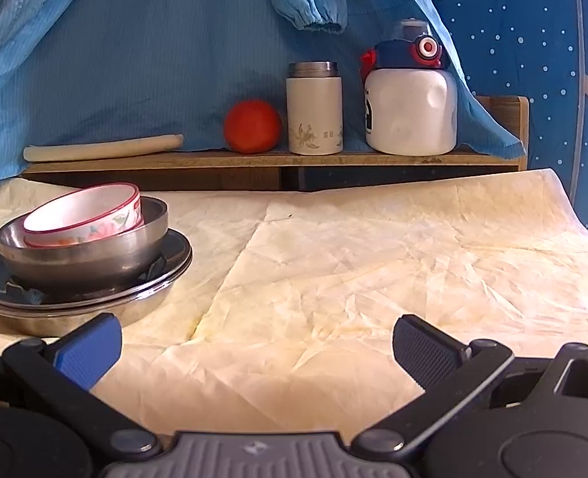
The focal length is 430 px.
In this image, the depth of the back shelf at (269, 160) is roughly 486 mm.
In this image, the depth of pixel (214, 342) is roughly 231 mm.
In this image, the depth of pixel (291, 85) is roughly 465 mm.
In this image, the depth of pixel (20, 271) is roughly 227 mm.
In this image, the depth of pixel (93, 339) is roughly 101 mm.
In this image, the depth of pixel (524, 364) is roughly 83 mm.
